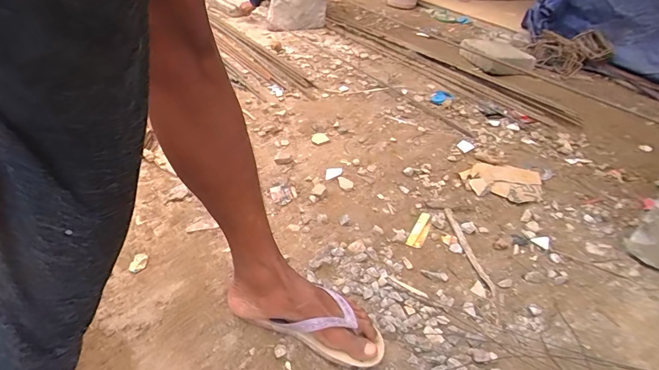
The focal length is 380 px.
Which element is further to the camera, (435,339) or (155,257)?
(155,257)

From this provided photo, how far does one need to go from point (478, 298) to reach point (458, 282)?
0.04 m

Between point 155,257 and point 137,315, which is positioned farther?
point 155,257

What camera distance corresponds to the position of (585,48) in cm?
139.8

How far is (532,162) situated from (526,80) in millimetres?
520

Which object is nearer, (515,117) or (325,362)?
(325,362)

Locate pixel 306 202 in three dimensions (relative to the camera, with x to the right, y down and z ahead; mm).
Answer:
(-53, 41, 874)

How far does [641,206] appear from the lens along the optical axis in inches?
34.80

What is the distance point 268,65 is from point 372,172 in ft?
2.48

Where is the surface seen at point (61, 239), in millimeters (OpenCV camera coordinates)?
(-178, 36, 255)

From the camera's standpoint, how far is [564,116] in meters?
1.16

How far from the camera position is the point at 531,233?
32.01 inches

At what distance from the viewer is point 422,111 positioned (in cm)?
124.2

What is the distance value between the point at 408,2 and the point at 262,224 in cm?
227.3

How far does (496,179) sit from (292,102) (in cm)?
69.4

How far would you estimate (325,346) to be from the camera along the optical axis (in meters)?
0.57

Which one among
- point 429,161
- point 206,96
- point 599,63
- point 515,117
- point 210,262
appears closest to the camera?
point 206,96

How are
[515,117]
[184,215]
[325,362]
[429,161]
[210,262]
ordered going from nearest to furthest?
[325,362], [210,262], [184,215], [429,161], [515,117]

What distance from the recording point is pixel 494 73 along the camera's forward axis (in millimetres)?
1428

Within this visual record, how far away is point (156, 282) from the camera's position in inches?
26.37

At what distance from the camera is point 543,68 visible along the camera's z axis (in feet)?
5.04

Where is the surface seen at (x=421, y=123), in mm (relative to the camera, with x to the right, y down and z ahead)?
(286, -191, 1192)

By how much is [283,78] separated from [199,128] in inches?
40.35
